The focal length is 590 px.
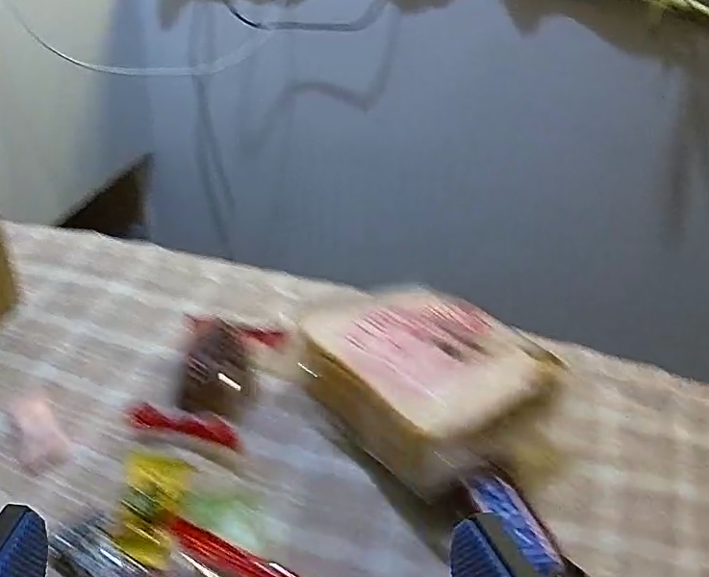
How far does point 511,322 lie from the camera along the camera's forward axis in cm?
79.4

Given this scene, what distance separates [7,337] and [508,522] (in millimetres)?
280

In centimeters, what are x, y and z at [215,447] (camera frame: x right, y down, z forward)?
(-6.1, 7.1, 25.3)

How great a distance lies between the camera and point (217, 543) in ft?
0.639

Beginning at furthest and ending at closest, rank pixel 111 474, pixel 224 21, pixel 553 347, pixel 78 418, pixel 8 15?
pixel 224 21, pixel 8 15, pixel 553 347, pixel 78 418, pixel 111 474

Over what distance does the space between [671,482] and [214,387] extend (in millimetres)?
231

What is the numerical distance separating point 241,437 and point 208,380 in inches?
1.21

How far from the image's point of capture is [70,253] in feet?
1.198

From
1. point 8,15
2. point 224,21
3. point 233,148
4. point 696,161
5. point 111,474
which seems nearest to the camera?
point 111,474

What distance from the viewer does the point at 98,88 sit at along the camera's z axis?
26.13 inches

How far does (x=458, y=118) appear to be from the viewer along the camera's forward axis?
67.4cm

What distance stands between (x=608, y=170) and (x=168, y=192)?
61.0 cm

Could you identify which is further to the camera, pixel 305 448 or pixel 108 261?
pixel 108 261

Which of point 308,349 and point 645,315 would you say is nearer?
point 308,349

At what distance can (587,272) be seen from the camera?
723 mm

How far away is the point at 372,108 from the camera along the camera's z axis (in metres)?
0.700

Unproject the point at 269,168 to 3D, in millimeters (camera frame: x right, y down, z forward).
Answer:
(-110, -163, 783)

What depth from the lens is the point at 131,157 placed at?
76.9cm

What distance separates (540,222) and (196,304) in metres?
0.503

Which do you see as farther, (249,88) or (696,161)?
(249,88)

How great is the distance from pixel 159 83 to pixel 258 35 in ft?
0.546

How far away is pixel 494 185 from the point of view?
0.703 metres

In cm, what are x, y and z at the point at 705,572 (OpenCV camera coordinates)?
(16.9, 12.0, 21.6)
